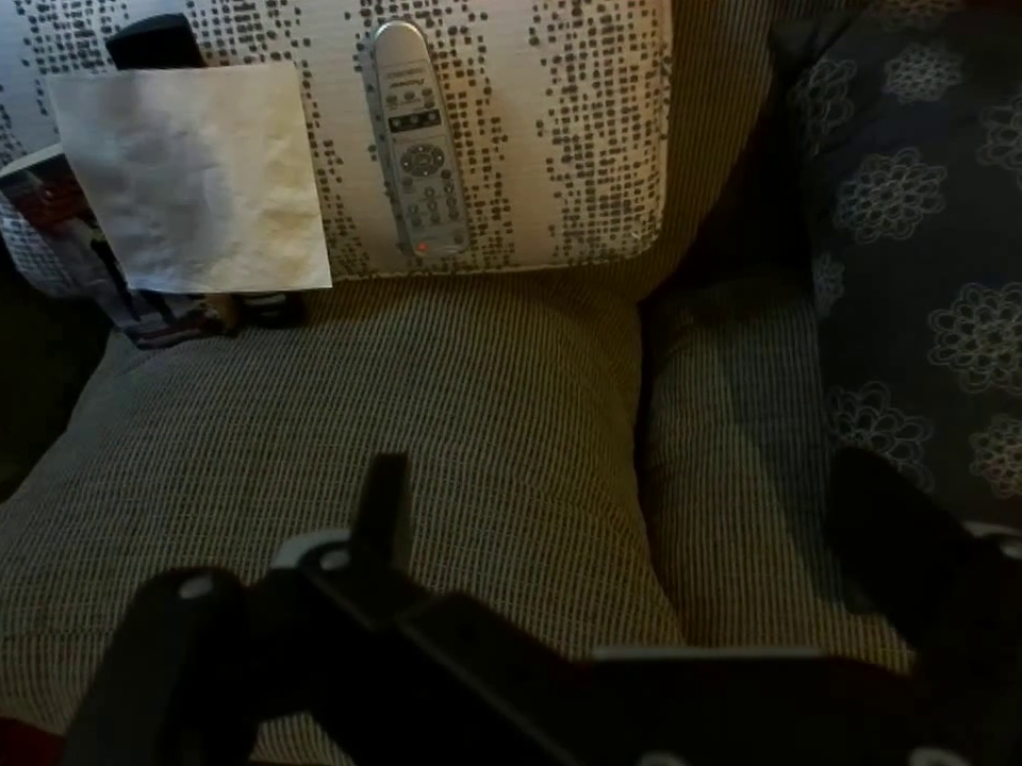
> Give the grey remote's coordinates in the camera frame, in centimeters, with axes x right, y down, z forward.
(-3.8, -15.2, 54.5)
